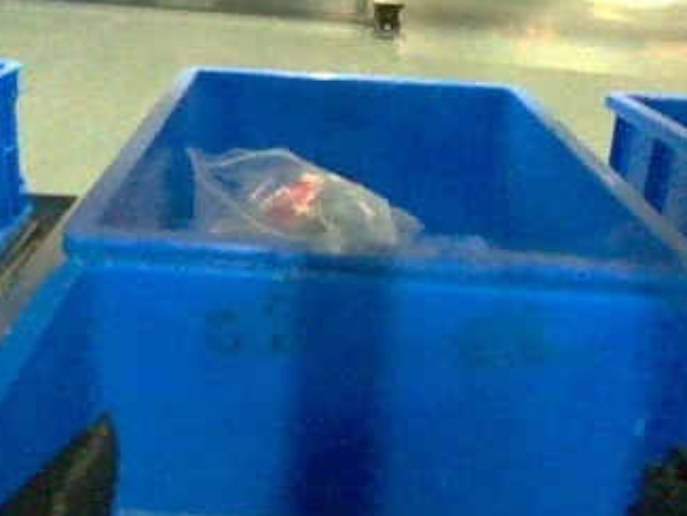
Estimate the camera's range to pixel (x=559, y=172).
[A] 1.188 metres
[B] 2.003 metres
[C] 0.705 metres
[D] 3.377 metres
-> C
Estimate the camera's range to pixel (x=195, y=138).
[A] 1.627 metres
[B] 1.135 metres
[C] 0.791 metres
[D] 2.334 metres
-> C
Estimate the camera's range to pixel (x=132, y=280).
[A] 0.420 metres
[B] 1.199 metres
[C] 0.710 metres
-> A
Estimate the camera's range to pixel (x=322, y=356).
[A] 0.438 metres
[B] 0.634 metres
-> A
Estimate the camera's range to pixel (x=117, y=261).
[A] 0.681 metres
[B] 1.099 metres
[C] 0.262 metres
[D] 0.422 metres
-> D
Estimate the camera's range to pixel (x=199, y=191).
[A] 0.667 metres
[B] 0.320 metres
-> A
